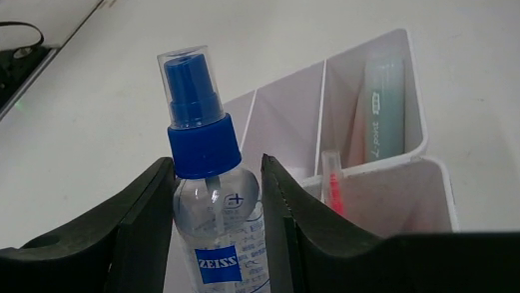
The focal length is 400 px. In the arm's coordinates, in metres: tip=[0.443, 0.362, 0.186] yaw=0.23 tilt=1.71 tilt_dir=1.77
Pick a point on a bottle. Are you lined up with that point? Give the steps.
Bottle: at (219, 221)
Where the gripper would land if lowered straight down: (219, 165)
Gap right in the picture ≈ 0.001 m
Gap up in the picture ≈ -0.026 m
Picture right, in the arm's axes = (cos(yaw), sin(yaw)) = (cos(0.23), sin(0.23)) = (0.974, 0.228)
Picture up, in the arm's axes = (-sin(yaw), cos(yaw)) = (-0.228, 0.974)
Move = gap right * picture right + gap up * picture up = 0.001 * (0.974, 0.228) + (-0.026) * (-0.228, 0.974) = (0.007, -0.025) m
New position = tip + move = (0.443, 0.362) + (0.007, -0.025) = (0.450, 0.337) m
Length of the move = sqrt(0.007^2 + (-0.025)^2) = 0.026 m
Lined up (within 0.02 m)? 0.026 >= 0.02, so no
